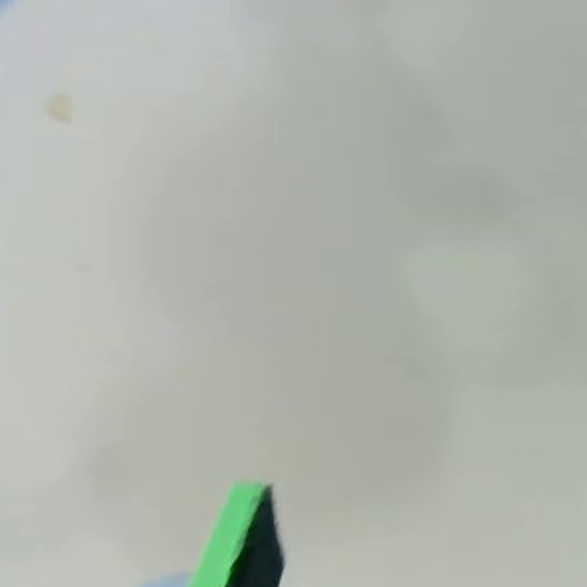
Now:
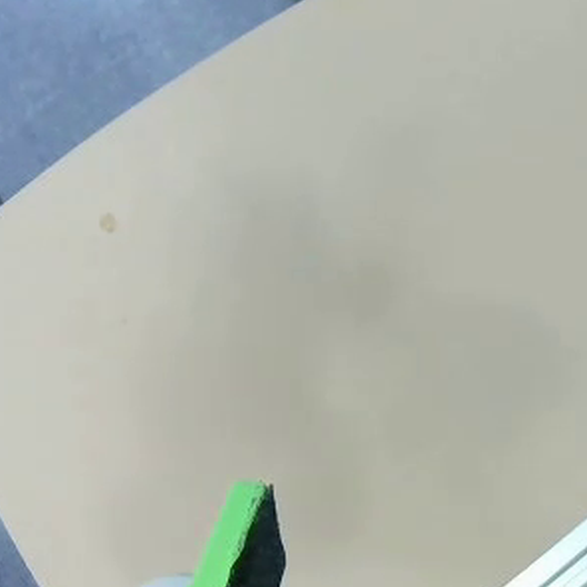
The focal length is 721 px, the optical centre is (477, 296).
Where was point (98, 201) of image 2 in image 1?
[47, 72]
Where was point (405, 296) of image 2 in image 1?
[542, 235]
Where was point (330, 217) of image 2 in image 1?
[418, 95]
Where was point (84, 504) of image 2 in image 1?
[43, 540]
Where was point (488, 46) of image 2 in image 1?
out of view
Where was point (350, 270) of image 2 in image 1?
[450, 188]
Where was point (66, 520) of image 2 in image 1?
[21, 559]
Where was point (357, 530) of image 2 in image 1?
out of view
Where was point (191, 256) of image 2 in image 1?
[187, 158]
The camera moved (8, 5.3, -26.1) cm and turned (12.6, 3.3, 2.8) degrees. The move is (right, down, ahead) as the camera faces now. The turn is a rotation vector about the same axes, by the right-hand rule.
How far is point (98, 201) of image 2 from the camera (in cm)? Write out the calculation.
In image 1: (47, 72)
Lens distortion: too large to triangulate
Depth by eye ≈ 65.7 cm
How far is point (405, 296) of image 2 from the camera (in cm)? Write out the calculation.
In image 1: (542, 235)
Lens distortion: small
With the camera's turn undone = (542, 235) rotated by (-12.6, -3.3, -2.8) degrees = (501, 392)
Disparity in x = 501 - 405 = 96 px
Pixels from centre = 501 - 477 = 24 px
Depth = (focal length × move right - pixels from centre × move ahead) / disparity = (721 × 8 - 24 × (-26.1)) / 96 = (5768 - (-626.4)) / 96 = 6394.4 / 96 = 66.6 cm
